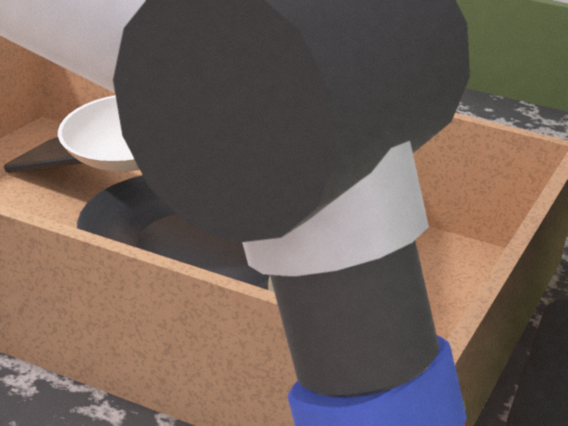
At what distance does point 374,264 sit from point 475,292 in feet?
1.86

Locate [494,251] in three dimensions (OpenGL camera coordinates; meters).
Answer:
(0.200, -0.037, -1.060)

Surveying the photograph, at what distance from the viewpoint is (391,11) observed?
1.381ft

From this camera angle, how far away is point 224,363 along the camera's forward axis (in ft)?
2.49

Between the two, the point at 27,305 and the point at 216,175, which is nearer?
the point at 216,175

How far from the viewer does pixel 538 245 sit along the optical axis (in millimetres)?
881

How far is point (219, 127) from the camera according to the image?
0.41 meters

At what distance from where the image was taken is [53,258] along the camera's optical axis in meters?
0.79

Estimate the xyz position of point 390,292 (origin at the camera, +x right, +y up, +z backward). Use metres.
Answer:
(0.043, -0.032, -0.445)

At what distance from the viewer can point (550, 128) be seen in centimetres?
136.4

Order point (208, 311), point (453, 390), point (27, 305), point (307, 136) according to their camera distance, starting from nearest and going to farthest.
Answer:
1. point (307, 136)
2. point (453, 390)
3. point (208, 311)
4. point (27, 305)

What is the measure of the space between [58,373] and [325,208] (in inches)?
18.32

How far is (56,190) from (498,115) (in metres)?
0.58

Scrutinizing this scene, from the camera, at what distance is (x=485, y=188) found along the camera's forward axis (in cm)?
105.3

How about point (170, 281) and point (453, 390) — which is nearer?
point (453, 390)

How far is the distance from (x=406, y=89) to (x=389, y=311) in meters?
0.09

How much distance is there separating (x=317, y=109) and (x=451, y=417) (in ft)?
0.55

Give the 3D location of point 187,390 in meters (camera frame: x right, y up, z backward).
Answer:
(-0.068, -0.124, -0.783)

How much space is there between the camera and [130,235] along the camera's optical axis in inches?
39.87

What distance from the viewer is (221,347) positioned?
755 millimetres

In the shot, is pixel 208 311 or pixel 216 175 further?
pixel 208 311

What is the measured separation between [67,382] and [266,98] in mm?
488

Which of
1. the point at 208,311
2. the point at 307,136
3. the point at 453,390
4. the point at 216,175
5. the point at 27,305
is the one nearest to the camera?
the point at 307,136
